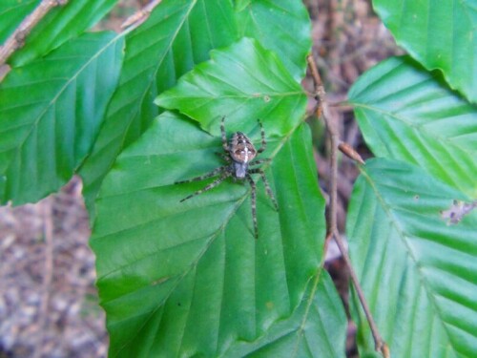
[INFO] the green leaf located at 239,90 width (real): 2.0cm
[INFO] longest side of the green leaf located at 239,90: 3.2cm
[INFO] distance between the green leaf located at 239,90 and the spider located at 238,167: 1.8cm
